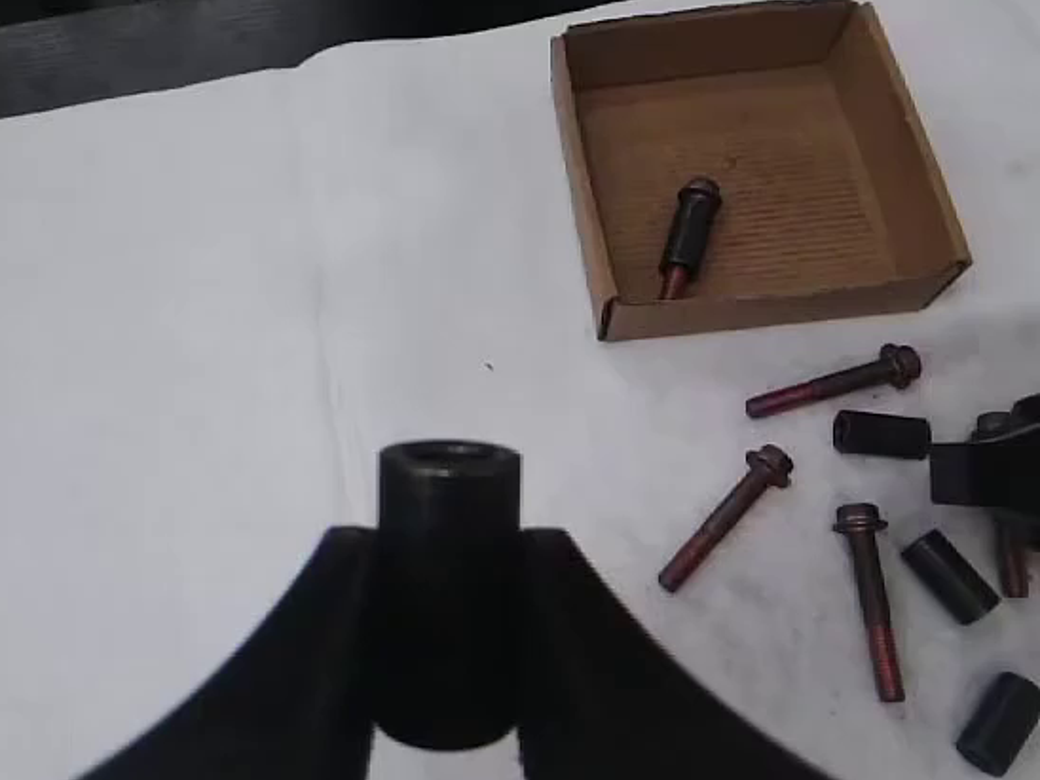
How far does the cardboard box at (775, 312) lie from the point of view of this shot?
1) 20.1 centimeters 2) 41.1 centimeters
2

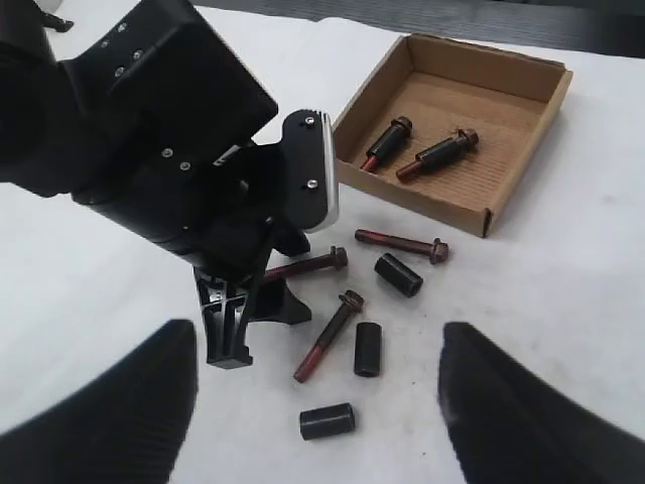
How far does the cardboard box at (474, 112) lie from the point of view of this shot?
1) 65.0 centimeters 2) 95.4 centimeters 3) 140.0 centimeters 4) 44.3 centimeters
4

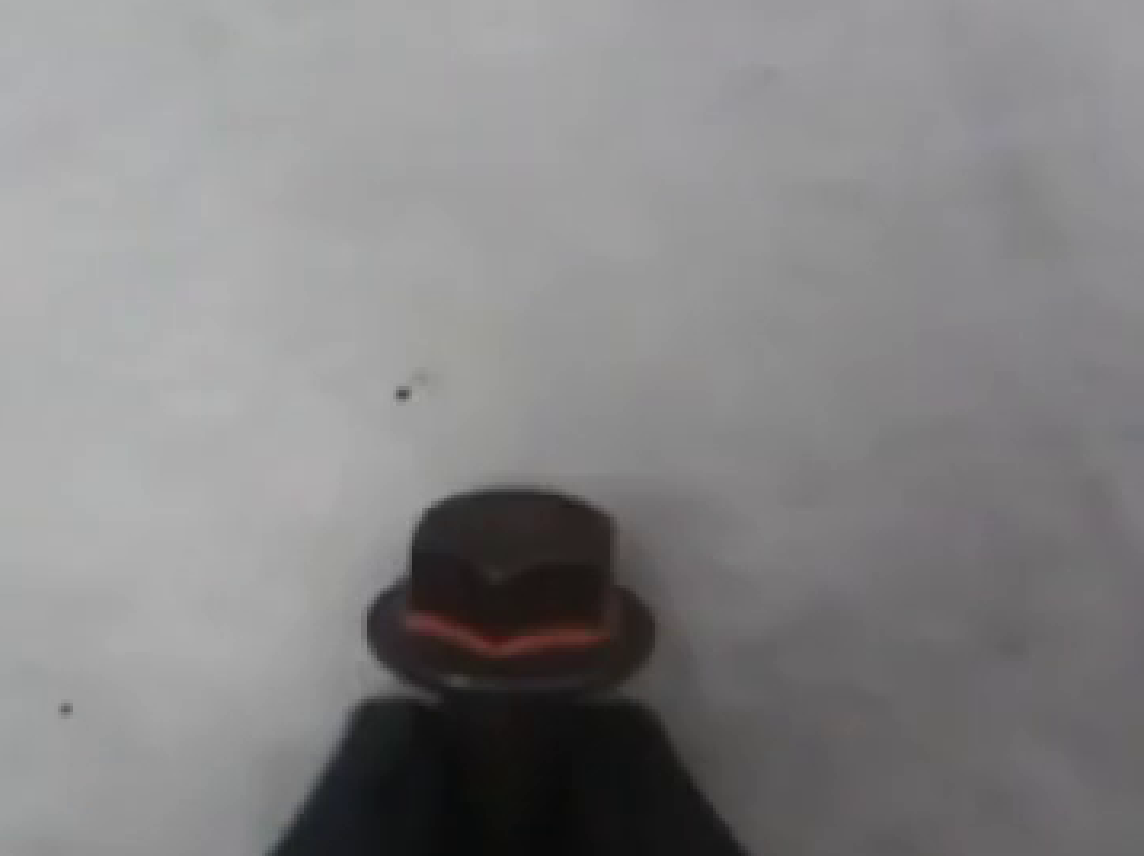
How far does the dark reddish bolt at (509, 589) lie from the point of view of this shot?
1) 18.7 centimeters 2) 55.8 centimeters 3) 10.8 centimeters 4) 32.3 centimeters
3

